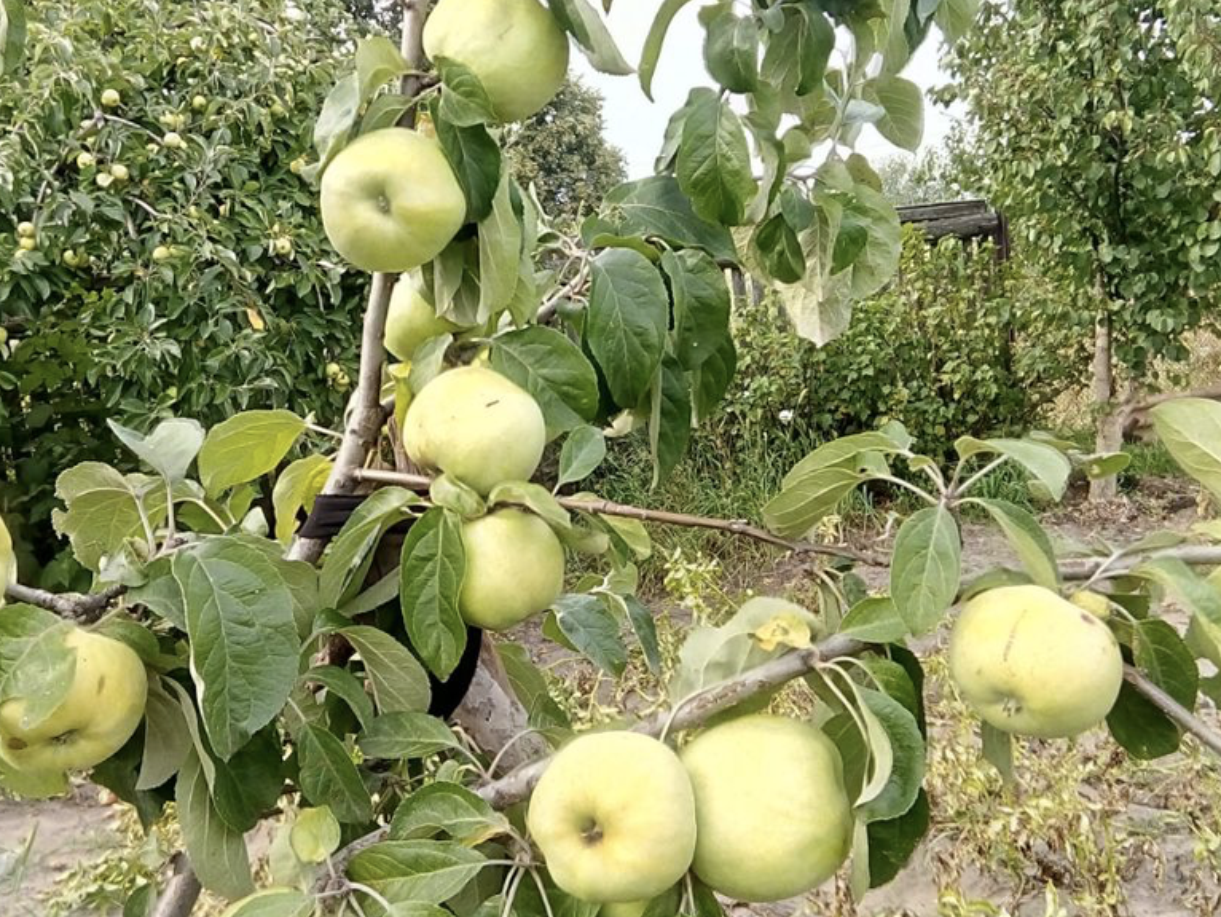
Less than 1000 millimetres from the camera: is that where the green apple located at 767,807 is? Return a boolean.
true
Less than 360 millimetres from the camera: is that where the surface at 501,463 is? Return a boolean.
false
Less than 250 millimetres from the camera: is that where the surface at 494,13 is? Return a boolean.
false
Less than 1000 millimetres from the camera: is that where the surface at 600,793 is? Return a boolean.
true
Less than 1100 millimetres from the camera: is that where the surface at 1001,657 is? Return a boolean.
true
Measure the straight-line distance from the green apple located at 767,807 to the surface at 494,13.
Best guess: 363 millimetres.
